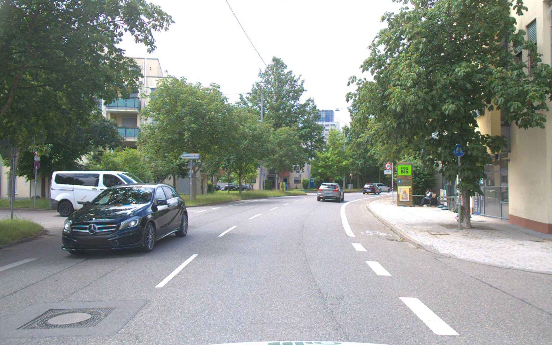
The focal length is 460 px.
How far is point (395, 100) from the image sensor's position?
15187mm

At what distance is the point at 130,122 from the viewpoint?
165 ft

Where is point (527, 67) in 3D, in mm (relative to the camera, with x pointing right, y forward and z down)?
(8003, 15071, -3163)

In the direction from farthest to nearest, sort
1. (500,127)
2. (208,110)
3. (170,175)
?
(170,175), (208,110), (500,127)

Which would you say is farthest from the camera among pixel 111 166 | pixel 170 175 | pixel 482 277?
pixel 170 175

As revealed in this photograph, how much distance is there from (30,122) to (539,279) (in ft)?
46.5

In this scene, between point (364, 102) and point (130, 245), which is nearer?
point (130, 245)

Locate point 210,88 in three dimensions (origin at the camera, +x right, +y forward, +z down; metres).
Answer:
(-5.34, 35.68, -5.97)

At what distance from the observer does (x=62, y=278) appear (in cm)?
769

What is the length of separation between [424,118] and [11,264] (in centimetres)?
1257

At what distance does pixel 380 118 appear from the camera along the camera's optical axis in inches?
685

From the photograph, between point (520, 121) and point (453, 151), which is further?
point (453, 151)

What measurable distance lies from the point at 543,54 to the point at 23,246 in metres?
17.3

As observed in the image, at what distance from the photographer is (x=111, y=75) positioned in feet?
44.8

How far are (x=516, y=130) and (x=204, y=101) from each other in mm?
20998

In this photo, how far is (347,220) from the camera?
20.2 metres

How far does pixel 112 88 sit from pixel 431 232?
37.9ft

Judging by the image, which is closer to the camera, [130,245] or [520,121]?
[130,245]

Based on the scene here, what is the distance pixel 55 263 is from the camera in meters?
9.20

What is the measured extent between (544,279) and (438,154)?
9.48 metres

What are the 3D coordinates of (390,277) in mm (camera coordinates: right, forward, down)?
(1789, 7562, 1681)

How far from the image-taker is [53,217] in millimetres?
21750

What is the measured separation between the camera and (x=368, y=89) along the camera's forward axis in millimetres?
17474
